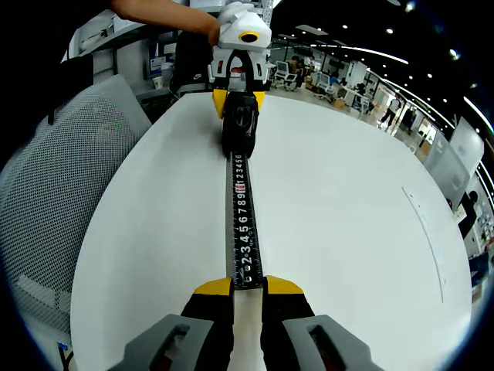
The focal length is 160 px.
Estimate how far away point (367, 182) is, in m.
0.243
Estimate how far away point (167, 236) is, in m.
0.141
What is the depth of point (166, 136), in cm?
25.0
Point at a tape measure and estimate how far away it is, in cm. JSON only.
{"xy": [241, 216], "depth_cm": 15.5}
